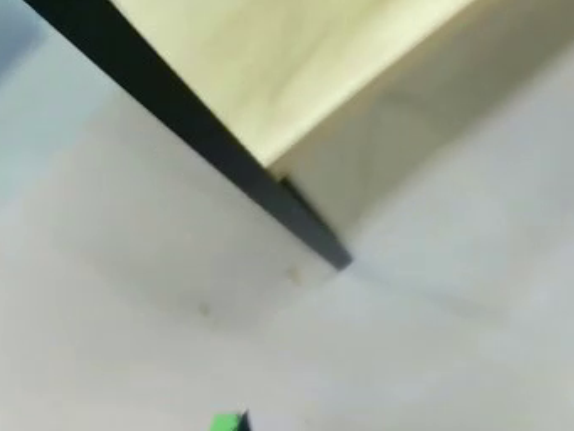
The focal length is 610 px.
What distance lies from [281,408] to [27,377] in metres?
0.19

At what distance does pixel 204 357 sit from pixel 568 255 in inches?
8.69

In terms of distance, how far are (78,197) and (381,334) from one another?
0.749ft

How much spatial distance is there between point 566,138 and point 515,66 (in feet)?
0.18

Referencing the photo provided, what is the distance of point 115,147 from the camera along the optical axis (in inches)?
16.30

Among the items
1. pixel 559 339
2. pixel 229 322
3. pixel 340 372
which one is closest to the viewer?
pixel 559 339

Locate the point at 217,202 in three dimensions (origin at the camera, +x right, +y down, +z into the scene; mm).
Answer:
(-43, -8, 381)

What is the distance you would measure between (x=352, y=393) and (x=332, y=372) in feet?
0.05

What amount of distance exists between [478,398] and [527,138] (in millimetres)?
152

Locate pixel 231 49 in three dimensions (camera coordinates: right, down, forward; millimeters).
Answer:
(-21, -59, 213)

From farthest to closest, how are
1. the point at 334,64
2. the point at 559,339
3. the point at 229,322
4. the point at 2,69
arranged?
the point at 2,69 > the point at 229,322 > the point at 559,339 > the point at 334,64

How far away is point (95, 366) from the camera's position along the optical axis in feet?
1.25

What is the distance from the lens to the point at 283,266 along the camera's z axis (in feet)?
1.18

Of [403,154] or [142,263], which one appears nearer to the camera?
[403,154]

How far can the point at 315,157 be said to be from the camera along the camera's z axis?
37.0cm

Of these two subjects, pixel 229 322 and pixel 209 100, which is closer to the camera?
pixel 209 100

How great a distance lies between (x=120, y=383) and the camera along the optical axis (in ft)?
1.22

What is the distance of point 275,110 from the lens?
20.2 cm

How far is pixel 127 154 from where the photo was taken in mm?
410

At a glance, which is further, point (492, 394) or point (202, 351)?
point (202, 351)

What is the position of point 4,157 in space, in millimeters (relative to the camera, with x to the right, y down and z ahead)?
(-815, -168, 1626)

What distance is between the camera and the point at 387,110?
1.195ft

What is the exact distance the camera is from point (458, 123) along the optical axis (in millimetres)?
349
